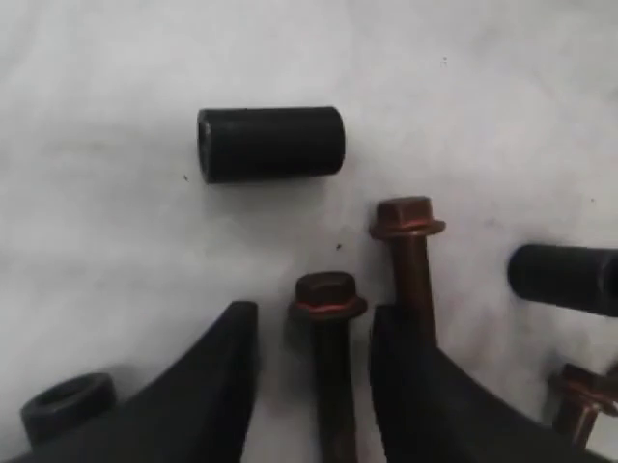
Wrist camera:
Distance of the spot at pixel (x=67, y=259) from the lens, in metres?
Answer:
0.105 metres
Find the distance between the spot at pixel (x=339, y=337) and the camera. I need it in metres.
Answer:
0.112 metres
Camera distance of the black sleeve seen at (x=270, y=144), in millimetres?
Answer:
104 millimetres
